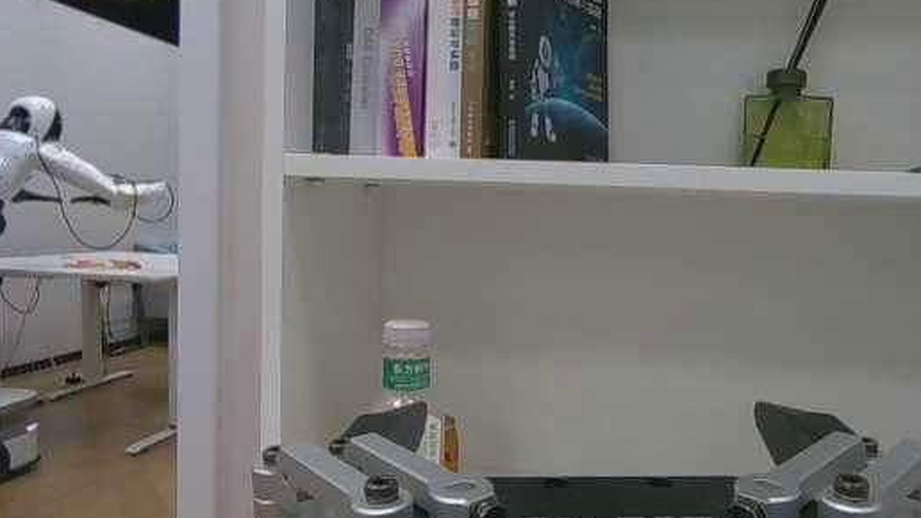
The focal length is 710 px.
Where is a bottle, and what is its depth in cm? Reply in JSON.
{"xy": [786, 129], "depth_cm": 72.9}
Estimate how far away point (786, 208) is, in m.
0.767
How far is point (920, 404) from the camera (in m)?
0.765
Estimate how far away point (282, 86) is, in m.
0.576
